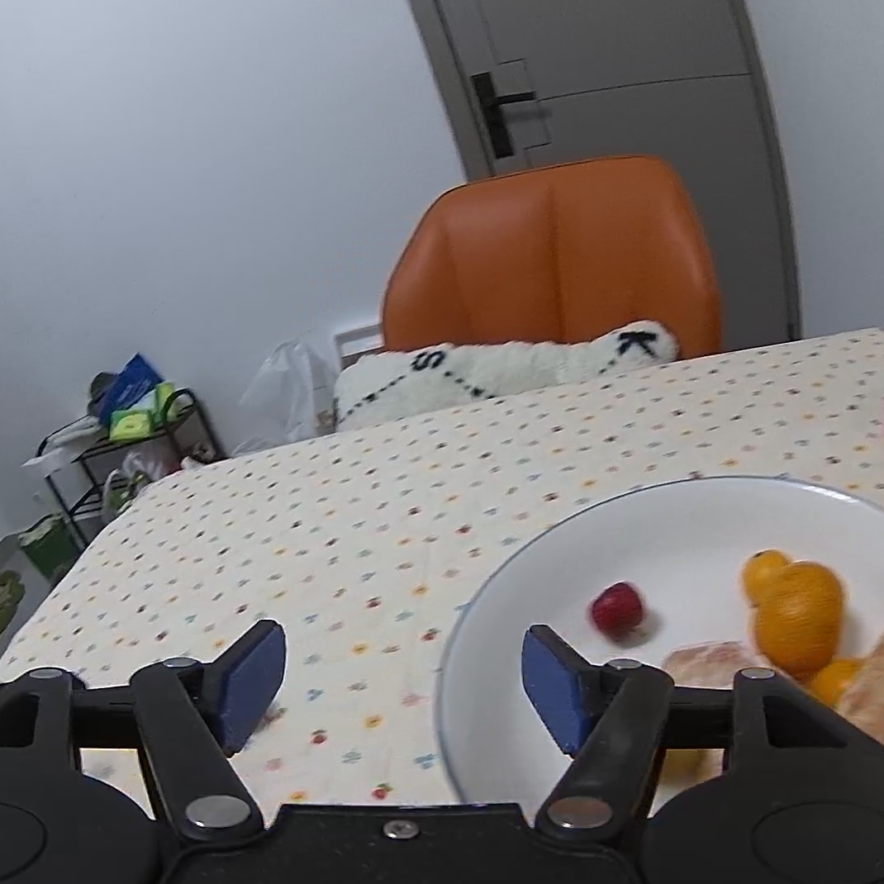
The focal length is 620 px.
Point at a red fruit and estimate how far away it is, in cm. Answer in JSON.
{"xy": [619, 610], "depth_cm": 23.7}
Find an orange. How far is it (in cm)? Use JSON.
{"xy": [802, 603], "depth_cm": 18.4}
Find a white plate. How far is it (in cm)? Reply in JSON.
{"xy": [682, 539], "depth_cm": 26.3}
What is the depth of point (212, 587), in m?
0.40
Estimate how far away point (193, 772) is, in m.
0.06
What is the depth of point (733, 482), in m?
0.26
